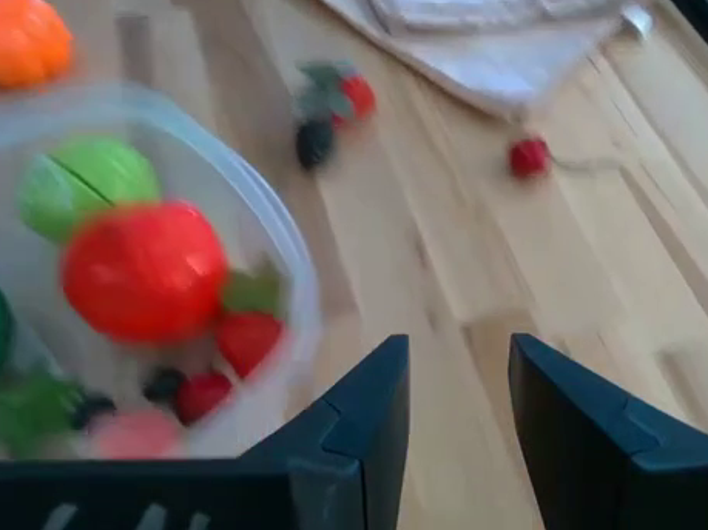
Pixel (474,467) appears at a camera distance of 202 millimeters.
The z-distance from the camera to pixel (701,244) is 260 millimeters.
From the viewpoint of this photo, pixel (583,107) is 307 millimeters away.
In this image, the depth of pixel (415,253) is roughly 250 millimeters.
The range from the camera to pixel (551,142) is 291 millimeters.
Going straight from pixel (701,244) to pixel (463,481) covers 192 millimeters.
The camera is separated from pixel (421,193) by 268 millimeters.
